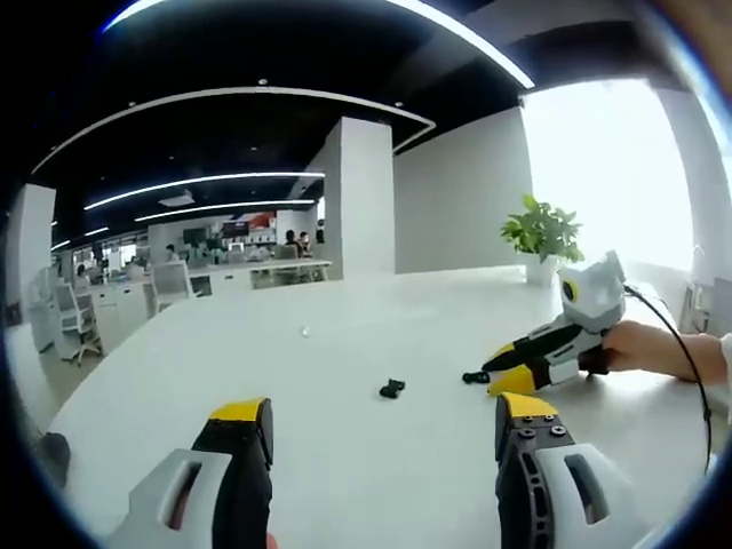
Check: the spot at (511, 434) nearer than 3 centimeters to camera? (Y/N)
N.
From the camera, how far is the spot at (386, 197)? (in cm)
Approx. 296.0 centimeters.
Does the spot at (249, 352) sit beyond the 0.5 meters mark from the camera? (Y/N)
N.
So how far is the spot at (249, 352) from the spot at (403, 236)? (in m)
Approx. 3.654 meters.
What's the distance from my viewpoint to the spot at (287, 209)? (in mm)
Approx. 4809 millimeters.
